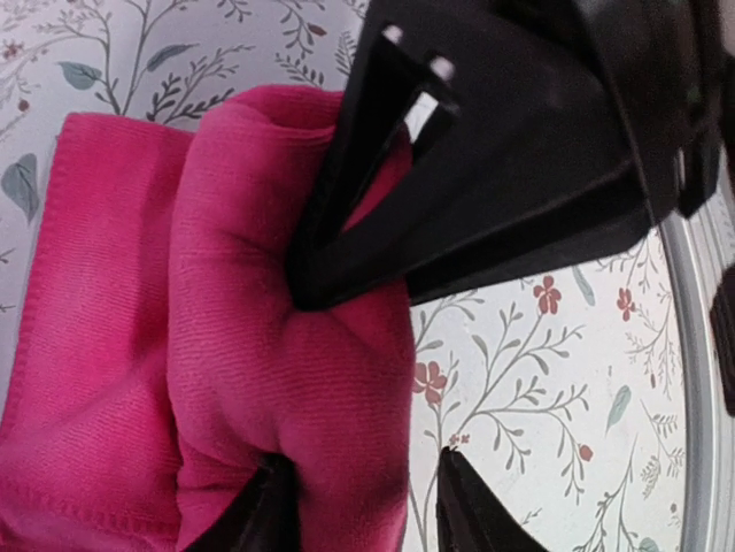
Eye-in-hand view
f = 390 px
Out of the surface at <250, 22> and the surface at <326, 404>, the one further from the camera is the surface at <250, 22>.
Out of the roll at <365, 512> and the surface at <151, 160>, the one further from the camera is the surface at <151, 160>.
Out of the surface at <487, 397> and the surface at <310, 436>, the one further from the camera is the surface at <487, 397>.
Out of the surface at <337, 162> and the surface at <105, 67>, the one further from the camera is the surface at <105, 67>.
